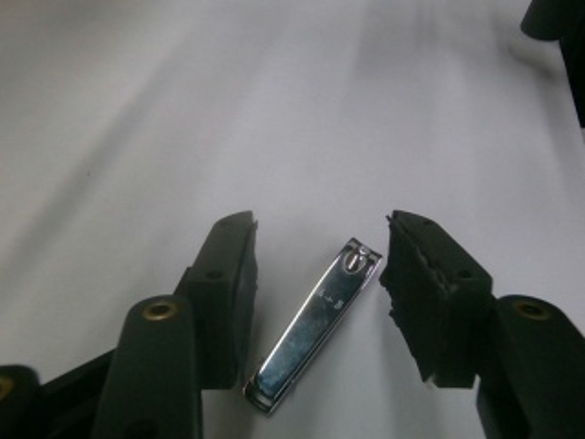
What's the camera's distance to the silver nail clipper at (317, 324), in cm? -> Somewhere near 11.4 cm.
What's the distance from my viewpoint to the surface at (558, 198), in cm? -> Around 17.8 cm.
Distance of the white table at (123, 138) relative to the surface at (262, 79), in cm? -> Looks like 7.2 cm.
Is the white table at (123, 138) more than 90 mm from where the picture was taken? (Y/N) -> Y
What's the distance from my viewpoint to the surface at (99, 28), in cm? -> It's about 18.2 cm away.
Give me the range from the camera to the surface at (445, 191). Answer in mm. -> I'd say 166 mm.
